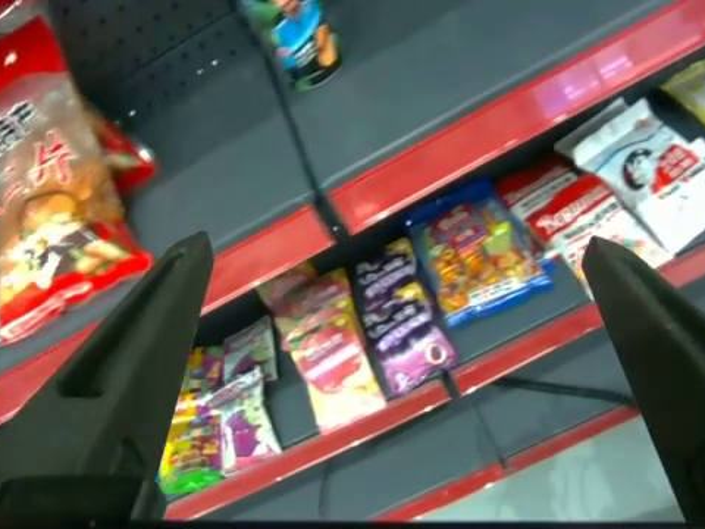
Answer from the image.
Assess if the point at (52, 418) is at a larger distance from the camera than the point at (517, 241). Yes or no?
No.
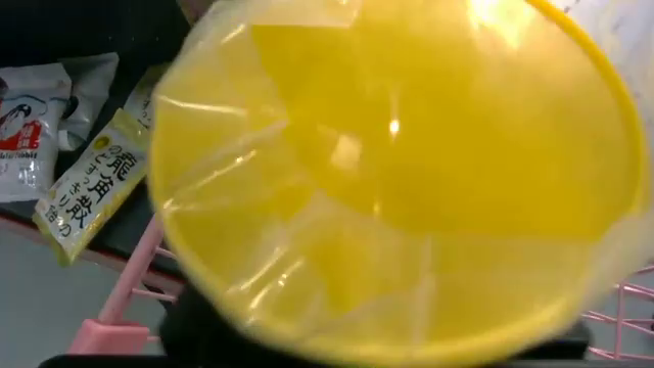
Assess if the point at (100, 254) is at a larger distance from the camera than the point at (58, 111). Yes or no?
No.
